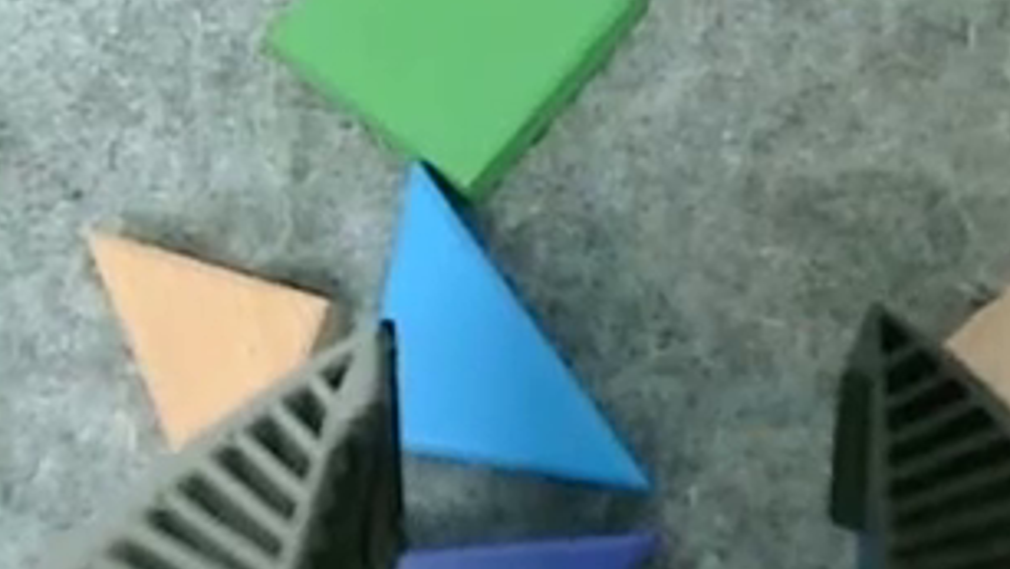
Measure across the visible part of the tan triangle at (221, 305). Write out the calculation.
Real size ≈ 1.9 cm
Edges: (130, 342), (277, 283)
Size in pixels = √((277 - 130)² + (342 - 283)²) = 158 px
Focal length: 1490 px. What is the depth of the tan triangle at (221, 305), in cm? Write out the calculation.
Depth = focal length × real size / size in pixels = 1490 × 1.9 / 158 = 17.9 cm
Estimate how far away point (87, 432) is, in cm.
18.0
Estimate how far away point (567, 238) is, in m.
0.18
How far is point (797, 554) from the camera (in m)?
0.17
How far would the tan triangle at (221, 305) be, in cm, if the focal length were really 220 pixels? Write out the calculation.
Depth = focal length × real size / size in pixels = 220 × 1.9 / 158 = 2.6 cm
